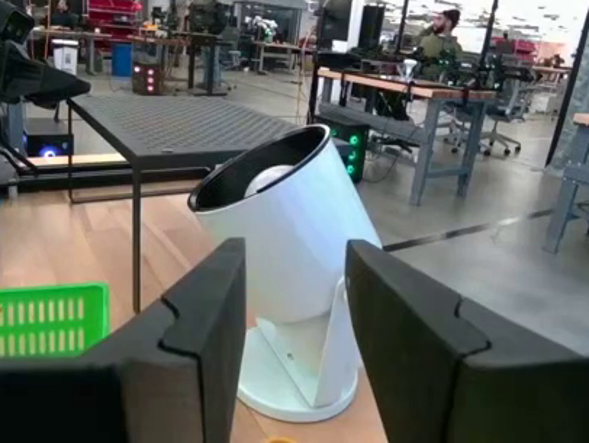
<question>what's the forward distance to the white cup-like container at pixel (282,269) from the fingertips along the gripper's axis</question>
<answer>0.157 m.</answer>
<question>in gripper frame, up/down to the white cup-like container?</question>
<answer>Down: 0.099 m.</answer>
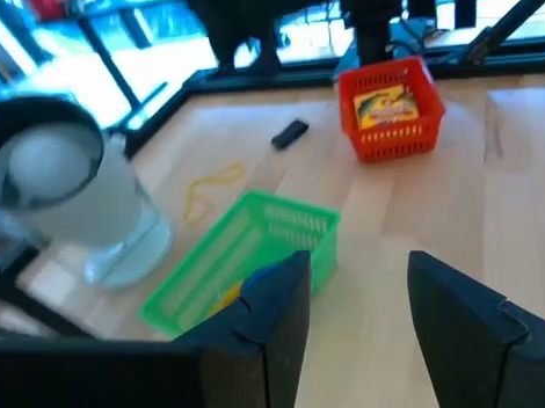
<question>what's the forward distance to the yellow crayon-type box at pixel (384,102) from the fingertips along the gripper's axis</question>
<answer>0.419 m.</answer>
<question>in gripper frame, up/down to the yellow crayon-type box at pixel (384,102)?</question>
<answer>Up: 0.011 m.</answer>
